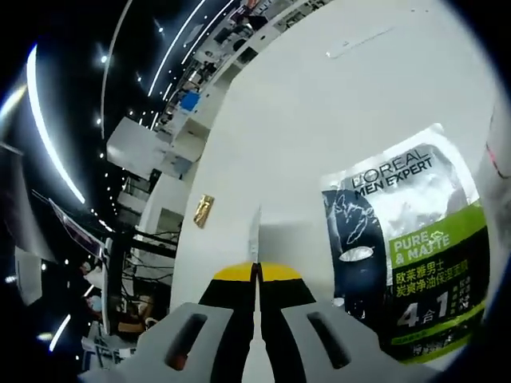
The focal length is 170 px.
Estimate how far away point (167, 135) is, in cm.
329.1
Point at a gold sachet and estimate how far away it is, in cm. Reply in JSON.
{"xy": [204, 210], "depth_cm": 31.5}
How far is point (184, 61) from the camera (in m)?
4.173
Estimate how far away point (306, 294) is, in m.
0.071
